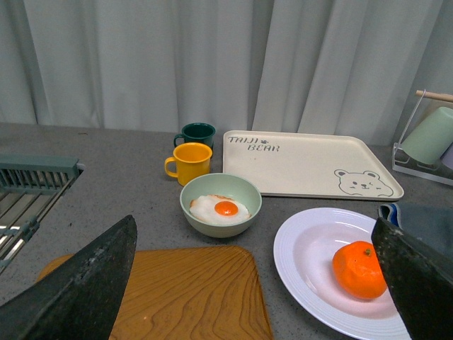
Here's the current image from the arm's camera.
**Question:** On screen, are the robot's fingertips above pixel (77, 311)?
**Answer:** Yes.

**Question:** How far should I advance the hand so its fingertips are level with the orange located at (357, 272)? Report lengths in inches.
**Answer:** ~6.6 in.

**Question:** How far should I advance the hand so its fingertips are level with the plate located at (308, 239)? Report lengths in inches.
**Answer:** ~10.1 in.

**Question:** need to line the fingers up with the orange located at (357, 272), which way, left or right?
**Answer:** Right.

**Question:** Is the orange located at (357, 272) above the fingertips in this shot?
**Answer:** No.

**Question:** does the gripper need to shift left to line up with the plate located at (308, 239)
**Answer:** No.

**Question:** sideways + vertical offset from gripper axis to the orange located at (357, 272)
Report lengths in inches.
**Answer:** 6.2 in right, 8.6 in down.

